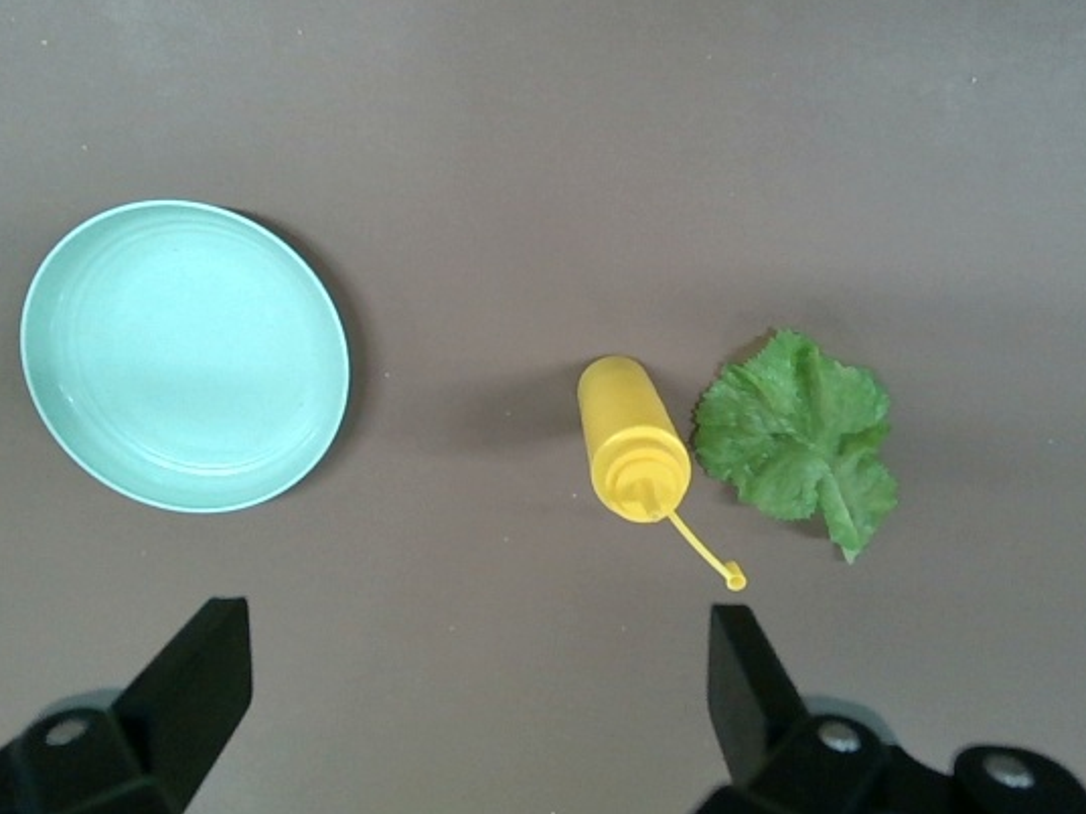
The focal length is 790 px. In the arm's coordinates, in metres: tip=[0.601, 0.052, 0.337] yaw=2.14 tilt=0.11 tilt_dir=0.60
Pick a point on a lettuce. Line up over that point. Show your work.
Lettuce: pixel (801, 434)
Where the gripper would land: (513, 312)
Gap right in the picture ≈ 0.185 m
Gap up in the picture ≈ -0.080 m
Picture right, in the arm's axes = (cos(yaw), sin(yaw)) = (cos(2.14), sin(2.14)) = (-0.539, 0.842)
Picture up, in the arm's axes = (-sin(yaw), cos(yaw)) = (-0.842, -0.539)
Move = gap right × picture right + gap up × picture up = 0.185 × (-0.539, 0.842) + (-0.080) × (-0.842, -0.539) = (-0.032, 0.199) m
Target = tip + move = (0.601, 0.052) + (-0.032, 0.199) = (0.569, 0.251) m
Length of the move = √((-0.032)² + 0.199²) = 0.202 m
Lined up before moving (within 0.02 m)? 0.202 ≥ 0.02, so no
